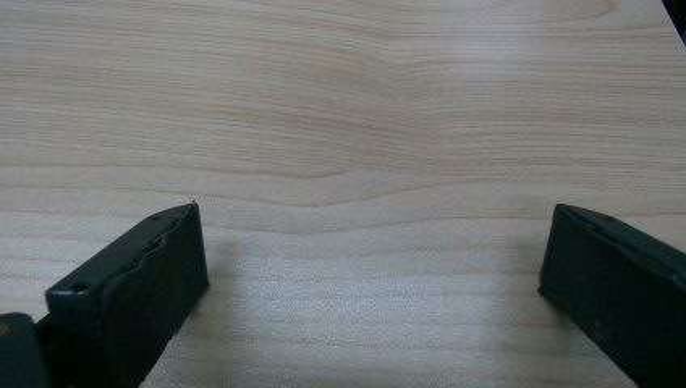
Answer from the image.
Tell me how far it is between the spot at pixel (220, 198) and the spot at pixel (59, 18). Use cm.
11.8cm
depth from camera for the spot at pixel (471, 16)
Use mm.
146mm
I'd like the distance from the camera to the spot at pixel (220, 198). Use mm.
108mm
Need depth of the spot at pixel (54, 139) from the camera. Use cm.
11.9cm
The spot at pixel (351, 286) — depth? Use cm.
9.6cm
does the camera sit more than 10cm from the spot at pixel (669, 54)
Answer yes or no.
yes
